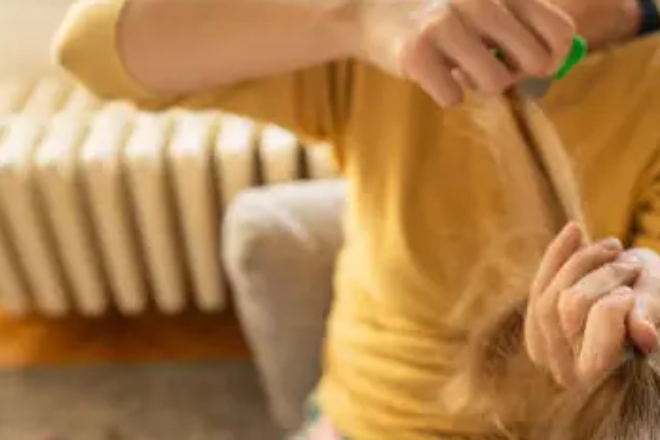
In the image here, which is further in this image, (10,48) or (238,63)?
(10,48)

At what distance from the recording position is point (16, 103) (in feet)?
4.78

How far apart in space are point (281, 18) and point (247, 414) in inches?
34.9

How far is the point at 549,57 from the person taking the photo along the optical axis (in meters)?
0.61

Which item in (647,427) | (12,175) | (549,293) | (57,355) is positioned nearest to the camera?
(647,427)

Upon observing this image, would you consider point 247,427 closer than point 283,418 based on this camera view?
No

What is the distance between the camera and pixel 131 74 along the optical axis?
78cm

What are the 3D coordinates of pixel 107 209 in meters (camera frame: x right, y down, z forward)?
(-0.32, -0.01, 1.37)

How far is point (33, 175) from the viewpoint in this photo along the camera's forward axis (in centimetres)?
134

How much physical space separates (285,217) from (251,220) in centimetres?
4

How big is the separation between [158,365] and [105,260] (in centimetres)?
21

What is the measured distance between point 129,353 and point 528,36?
1.15 m

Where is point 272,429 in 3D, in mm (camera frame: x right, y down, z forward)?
(-90, 328, 1458)

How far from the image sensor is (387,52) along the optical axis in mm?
676

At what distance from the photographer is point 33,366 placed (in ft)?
5.22

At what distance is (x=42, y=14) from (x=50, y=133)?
0.71 ft

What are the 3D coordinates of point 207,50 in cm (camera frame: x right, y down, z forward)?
(-10, -14, 76)

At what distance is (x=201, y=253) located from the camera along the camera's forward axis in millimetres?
1429

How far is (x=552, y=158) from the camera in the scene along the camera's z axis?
61cm

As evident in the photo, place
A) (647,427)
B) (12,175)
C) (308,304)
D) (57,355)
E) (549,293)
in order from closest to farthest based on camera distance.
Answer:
(647,427)
(549,293)
(308,304)
(12,175)
(57,355)

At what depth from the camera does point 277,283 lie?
1079 millimetres

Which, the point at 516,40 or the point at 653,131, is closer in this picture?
the point at 516,40

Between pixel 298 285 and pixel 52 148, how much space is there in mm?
472
